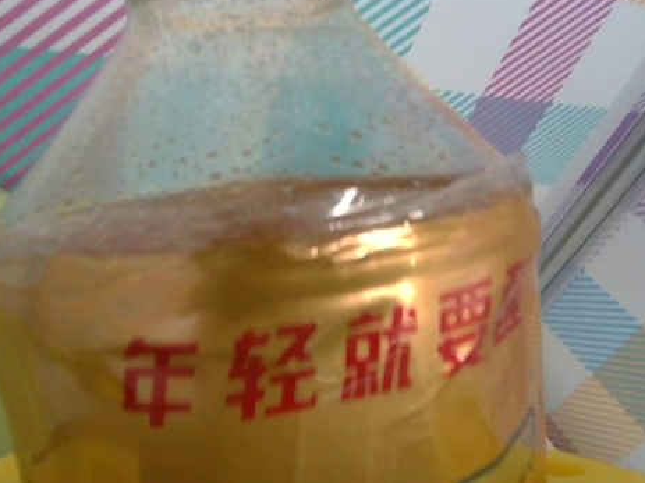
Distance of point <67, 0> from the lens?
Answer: 242 mm
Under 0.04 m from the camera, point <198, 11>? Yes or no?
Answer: no
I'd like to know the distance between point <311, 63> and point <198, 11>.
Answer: 15 mm
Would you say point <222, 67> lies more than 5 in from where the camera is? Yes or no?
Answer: no
